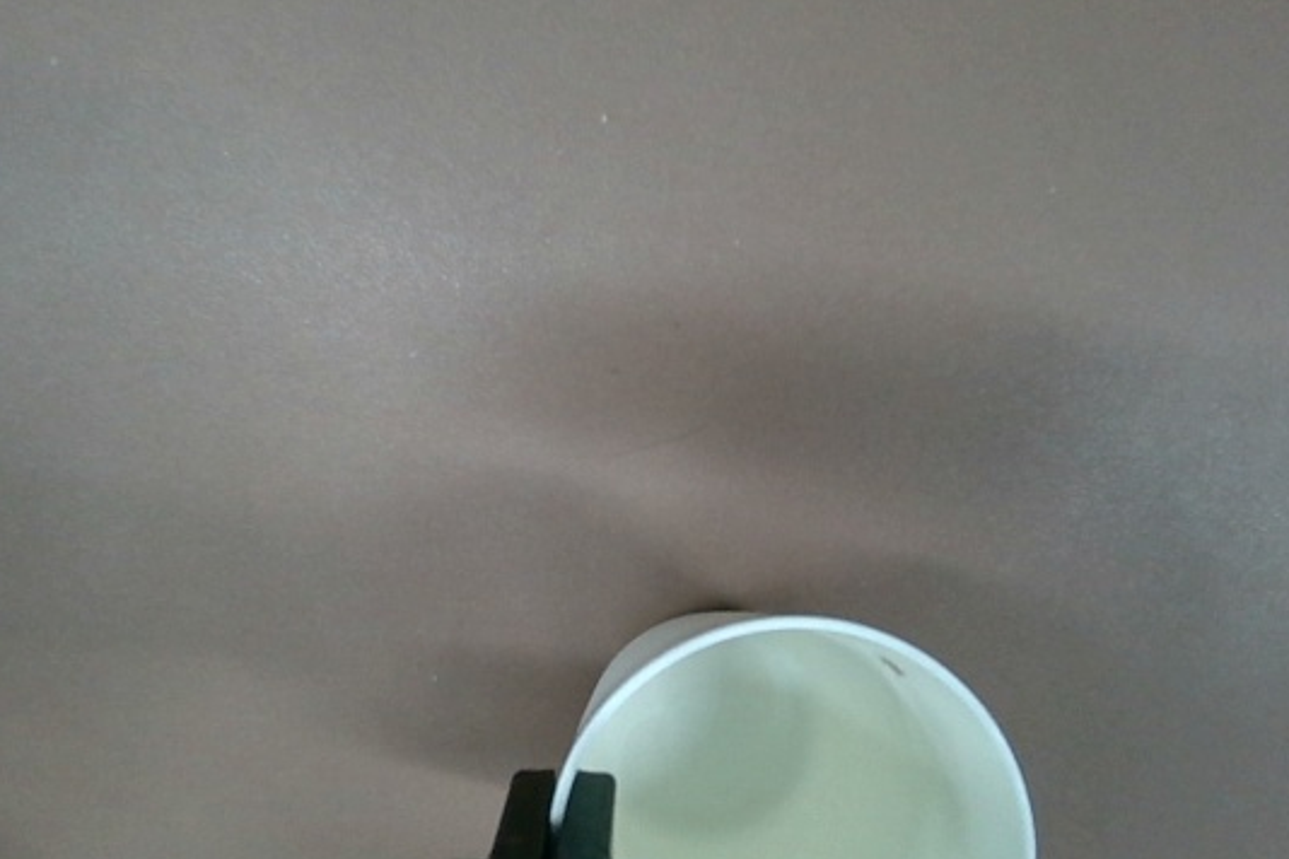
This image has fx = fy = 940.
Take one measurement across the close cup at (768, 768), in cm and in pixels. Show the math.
Physical size ~ 7.6 cm
Edges: (587, 713), (1034, 851)
Apparent size = sqrt((1034 - 587)**2 + (851 - 713)**2) = 468 px
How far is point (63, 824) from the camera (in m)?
0.240
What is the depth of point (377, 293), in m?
0.215
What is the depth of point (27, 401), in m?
0.222
